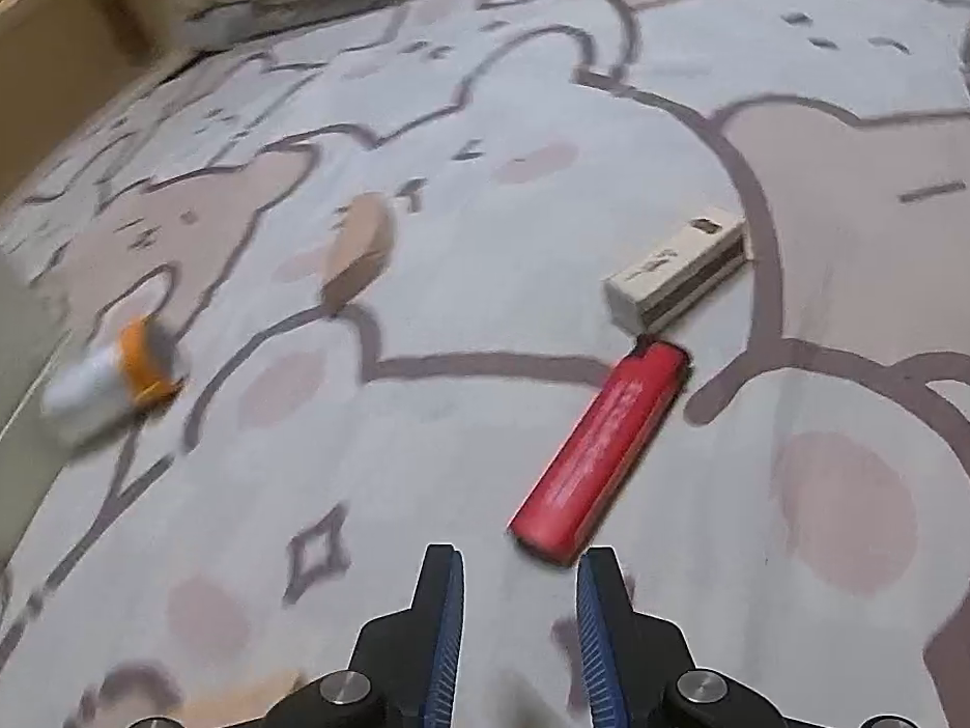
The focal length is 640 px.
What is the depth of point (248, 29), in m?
0.76
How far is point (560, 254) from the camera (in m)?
0.26
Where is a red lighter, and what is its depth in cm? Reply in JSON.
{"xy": [575, 487], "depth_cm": 17.4}
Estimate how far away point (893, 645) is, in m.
0.13
